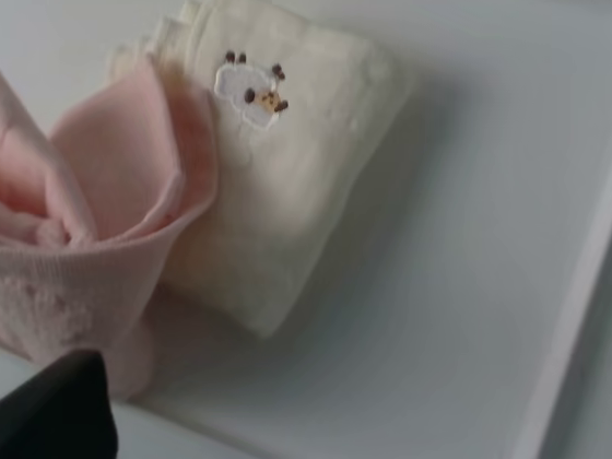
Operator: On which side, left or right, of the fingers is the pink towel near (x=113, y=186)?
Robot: left
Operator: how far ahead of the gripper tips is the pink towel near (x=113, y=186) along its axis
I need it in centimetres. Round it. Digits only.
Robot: 17
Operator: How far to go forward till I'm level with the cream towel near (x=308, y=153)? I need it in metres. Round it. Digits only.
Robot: 0.18
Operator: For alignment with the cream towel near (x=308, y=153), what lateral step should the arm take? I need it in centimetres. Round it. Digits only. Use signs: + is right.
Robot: -2
